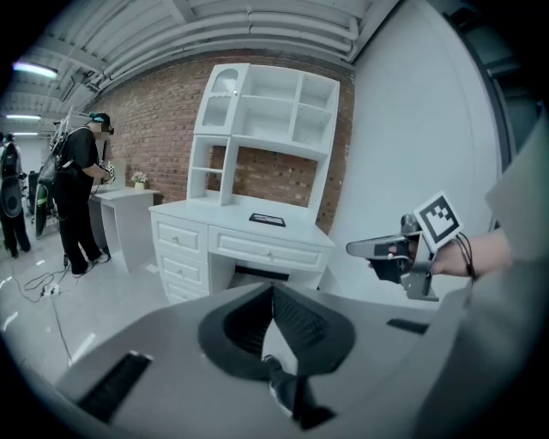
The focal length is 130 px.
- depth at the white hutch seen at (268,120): 0.97 metres
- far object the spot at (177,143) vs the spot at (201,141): the spot at (177,143)
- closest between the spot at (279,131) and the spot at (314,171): the spot at (279,131)
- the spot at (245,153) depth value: 1.11 metres
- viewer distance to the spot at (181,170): 1.13 metres
